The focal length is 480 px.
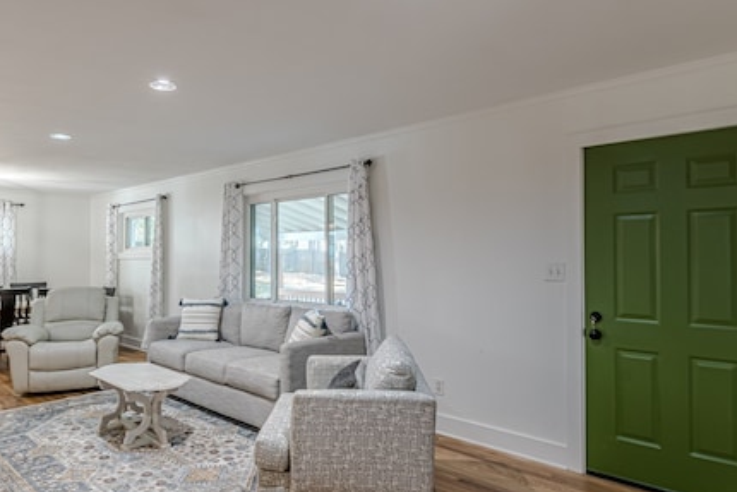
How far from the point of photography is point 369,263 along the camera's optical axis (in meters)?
4.15

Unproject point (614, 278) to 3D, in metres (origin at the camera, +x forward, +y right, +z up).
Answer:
(3.22, 1.52, -0.21)

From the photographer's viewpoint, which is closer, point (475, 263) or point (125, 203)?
point (475, 263)

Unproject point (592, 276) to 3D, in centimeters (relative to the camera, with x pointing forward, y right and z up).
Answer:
(328, 141, -21)

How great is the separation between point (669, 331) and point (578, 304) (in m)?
0.50

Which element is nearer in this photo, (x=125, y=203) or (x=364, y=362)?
(x=364, y=362)

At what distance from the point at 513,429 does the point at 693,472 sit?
3.32 ft

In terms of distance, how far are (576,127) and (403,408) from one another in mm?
2187

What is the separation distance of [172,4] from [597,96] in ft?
8.54

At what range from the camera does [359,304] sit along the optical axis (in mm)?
4181

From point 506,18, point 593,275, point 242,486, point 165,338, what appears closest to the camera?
point 506,18

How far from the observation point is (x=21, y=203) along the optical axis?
7.01 meters

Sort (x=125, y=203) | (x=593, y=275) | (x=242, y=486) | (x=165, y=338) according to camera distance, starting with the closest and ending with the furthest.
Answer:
(x=242, y=486)
(x=593, y=275)
(x=165, y=338)
(x=125, y=203)

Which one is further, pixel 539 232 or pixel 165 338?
pixel 165 338

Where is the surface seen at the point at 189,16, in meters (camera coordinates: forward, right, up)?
(2.13, -0.81, 1.03)

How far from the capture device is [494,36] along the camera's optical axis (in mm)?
2506

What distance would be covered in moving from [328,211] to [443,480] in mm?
2607

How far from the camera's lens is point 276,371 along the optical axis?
3.65 metres

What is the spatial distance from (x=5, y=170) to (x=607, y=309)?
21.2ft

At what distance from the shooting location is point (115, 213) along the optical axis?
7222 millimetres

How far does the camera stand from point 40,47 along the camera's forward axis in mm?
2335

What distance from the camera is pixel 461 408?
3767 millimetres

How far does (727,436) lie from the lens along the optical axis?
2842 millimetres
